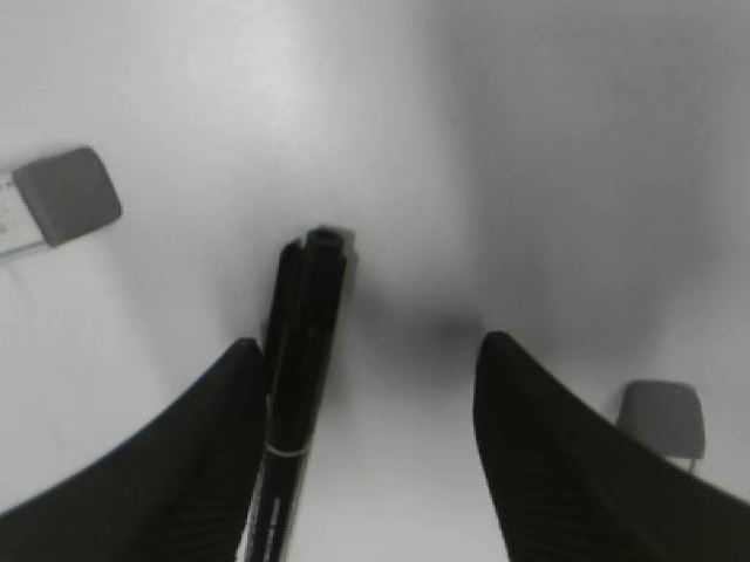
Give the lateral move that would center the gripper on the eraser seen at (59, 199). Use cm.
left: 5.7
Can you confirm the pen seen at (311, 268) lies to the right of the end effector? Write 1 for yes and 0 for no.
0
